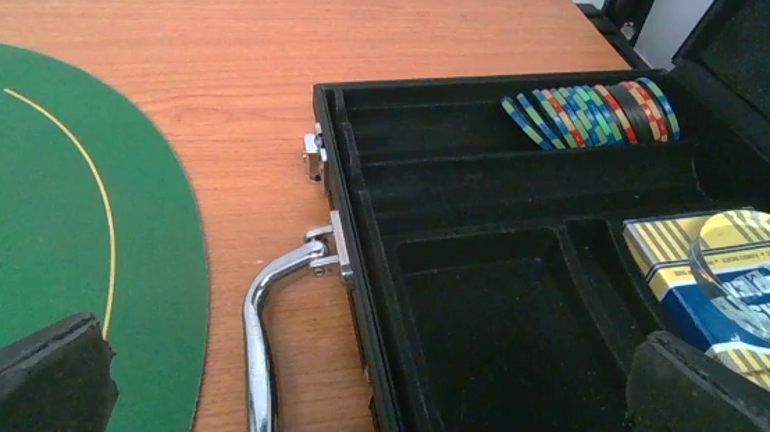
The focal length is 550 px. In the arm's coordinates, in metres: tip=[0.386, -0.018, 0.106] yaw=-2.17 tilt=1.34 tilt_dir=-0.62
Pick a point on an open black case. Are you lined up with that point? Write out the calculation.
Open black case: pixel (381, 182)
Spot straight below the gripper: below the picture
Offset right in the picture ≈ 0.006 m
Offset up in the picture ≈ 0.120 m
Picture right, in the arm's axes = (cos(yaw), sin(yaw)) = (cos(-2.17), sin(-2.17)) = (-0.564, -0.826)
Picture up, in the arm's axes = (-sin(yaw), cos(yaw)) = (0.826, -0.564)
Move = offset right * picture right + offset up * picture up = 0.006 * (-0.564, -0.826) + 0.120 * (0.826, -0.564) = (0.096, -0.073) m
Goal = tip + move = (0.386, -0.018) + (0.096, -0.073) = (0.482, -0.091) m
Length of the move = sqrt(0.096^2 + (-0.073)^2) = 0.121 m
Lined up (within 0.02 m)? 0.121 >= 0.02, so no
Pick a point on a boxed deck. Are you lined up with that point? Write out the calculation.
Boxed deck: pixel (722, 278)
Spot straight below the gripper: below the picture
Offset right in the picture ≈ 0.135 m
Offset up in the picture ≈ 0.080 m
Picture right, in the arm's axes = (cos(yaw), sin(yaw)) = (cos(-2.17), sin(-2.17)) = (-0.564, -0.826)
Picture up, in the arm's axes = (-sin(yaw), cos(yaw)) = (0.826, -0.564)
Move = offset right * picture right + offset up * picture up = 0.135 * (-0.564, -0.826) + 0.080 * (0.826, -0.564) = (-0.010, -0.157) m
Goal = tip + move = (0.386, -0.018) + (-0.010, -0.157) = (0.376, -0.175) m
Length of the move = sqrt((-0.010)^2 + (-0.157)^2) = 0.157 m
Lined up (within 0.02 m)? 0.157 >= 0.02, so no
